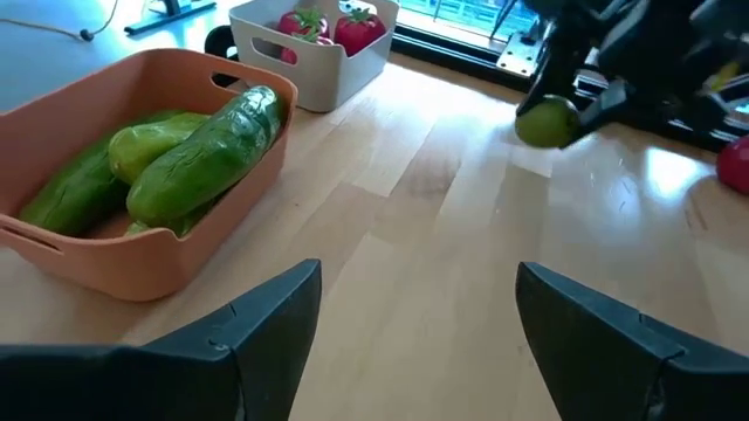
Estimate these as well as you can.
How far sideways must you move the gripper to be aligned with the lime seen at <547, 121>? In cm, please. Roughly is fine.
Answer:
14cm to the right
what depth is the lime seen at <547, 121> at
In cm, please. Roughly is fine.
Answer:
34cm
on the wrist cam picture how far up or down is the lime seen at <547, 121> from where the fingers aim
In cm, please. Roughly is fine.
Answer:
2cm up
